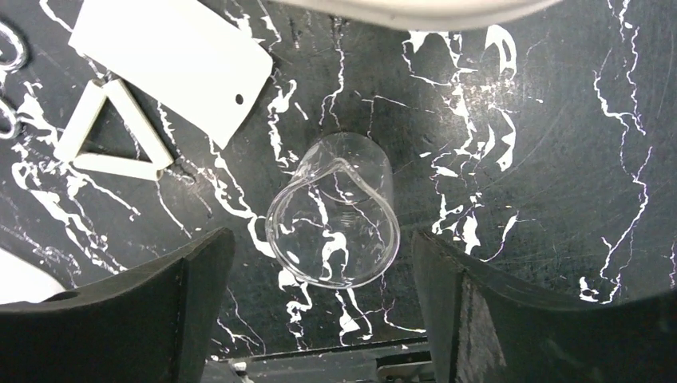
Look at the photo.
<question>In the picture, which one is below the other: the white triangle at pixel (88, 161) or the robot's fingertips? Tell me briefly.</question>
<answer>In the picture, the robot's fingertips are below the white triangle at pixel (88, 161).</answer>
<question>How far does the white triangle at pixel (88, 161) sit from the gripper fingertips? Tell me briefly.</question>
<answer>The distance separating the white triangle at pixel (88, 161) from the fingertips is 0.171 meters.</answer>
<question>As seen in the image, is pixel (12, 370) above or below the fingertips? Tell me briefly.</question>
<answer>In the image, pixel (12, 370) is below the fingertips.</answer>
